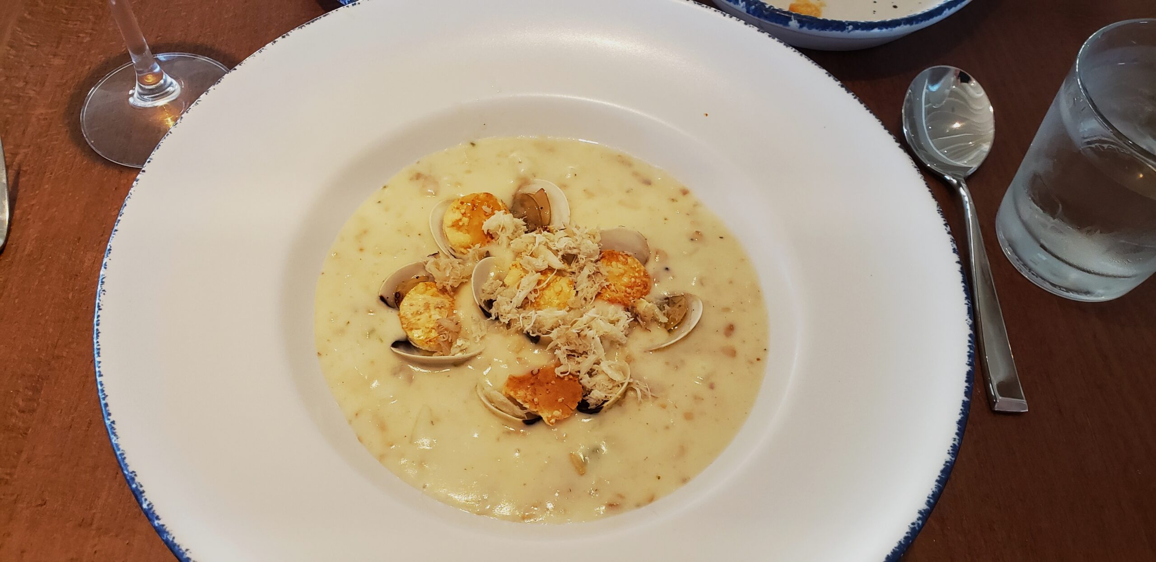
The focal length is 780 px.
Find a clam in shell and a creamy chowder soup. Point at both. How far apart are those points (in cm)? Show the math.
Clam in shell: pixel (394, 302), depth ≈ 26.5 cm
Creamy chowder soup: pixel (572, 443), depth ≈ 24.2 cm
Gap across the image ≈ 7.4 cm
Depth gap = 26.5 - 24.2 = 2.3 cm
Straight-line distance = √(gap across the image² + depth gap²) = √(7.4² + 2.3²) = 7.7 cm
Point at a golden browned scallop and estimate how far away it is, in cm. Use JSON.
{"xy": [546, 393], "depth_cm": 24.5}
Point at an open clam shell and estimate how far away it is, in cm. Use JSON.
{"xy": [430, 358], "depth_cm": 25.0}
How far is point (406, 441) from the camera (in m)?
0.239
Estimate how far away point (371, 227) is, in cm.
28.2
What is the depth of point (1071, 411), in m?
0.246
